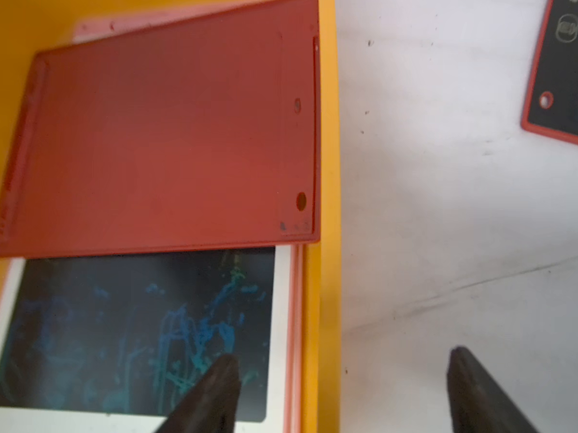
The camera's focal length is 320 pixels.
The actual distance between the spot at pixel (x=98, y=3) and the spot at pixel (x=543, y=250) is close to 33.7 cm.
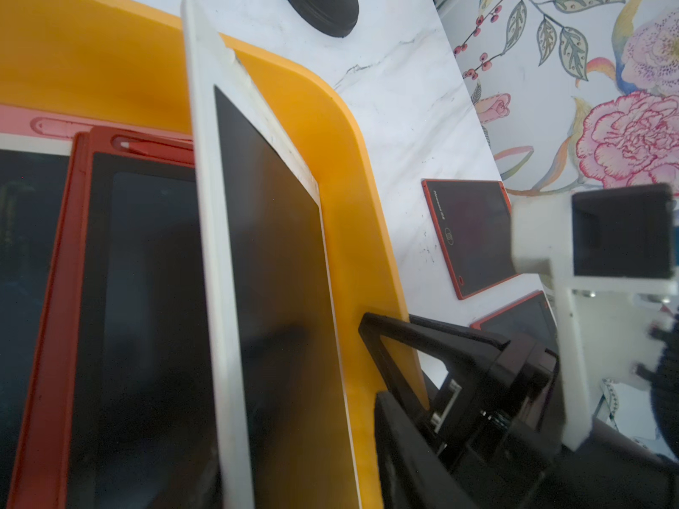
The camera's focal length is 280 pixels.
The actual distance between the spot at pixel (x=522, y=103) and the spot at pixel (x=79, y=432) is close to 70.7 cm.
